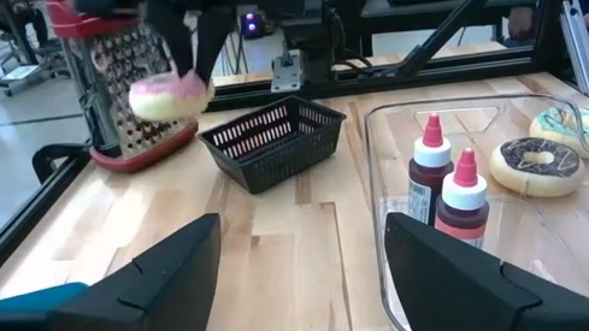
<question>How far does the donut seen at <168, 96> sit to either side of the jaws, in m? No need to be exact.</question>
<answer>Maybe 0.09 meters left.</answer>
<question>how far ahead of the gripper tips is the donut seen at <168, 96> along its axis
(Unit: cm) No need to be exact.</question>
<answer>22 centimeters forward.</answer>
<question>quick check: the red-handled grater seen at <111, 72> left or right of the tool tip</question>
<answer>Pretty sure it's left.</answer>
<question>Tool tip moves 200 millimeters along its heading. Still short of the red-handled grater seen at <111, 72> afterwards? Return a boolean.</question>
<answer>True</answer>
